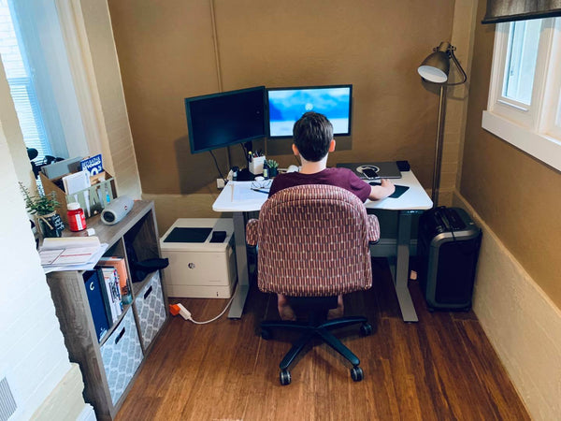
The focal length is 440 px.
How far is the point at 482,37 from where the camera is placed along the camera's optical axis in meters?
2.59

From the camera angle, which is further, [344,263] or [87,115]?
[87,115]

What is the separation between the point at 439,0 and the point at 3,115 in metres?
2.52

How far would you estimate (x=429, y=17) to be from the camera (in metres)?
2.78

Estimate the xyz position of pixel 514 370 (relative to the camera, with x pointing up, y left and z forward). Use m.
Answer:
(-0.77, -1.13, 2.12)

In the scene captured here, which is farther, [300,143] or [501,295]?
[501,295]

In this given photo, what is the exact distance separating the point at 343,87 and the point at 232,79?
2.55 ft

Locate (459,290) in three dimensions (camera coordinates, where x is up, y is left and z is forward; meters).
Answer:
(-0.47, -1.06, 2.61)

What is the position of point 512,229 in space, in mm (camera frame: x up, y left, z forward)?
(-95, -1156, 2186)

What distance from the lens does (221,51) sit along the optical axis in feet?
9.75

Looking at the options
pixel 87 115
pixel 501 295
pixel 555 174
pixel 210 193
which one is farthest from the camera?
pixel 210 193

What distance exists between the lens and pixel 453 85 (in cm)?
290

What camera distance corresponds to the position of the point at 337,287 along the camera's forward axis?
1931 mm

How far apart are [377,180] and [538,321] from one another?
3.74 feet

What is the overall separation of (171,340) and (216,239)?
681mm

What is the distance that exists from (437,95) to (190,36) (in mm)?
1709

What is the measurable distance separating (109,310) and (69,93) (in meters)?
1.41

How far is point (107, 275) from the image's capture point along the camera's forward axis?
2053 mm

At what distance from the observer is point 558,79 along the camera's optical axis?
72.0 inches

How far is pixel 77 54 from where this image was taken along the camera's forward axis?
8.63 ft

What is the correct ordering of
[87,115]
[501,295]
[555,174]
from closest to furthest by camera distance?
[555,174]
[501,295]
[87,115]

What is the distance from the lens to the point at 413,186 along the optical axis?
8.61 feet

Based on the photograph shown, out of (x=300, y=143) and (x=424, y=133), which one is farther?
(x=424, y=133)
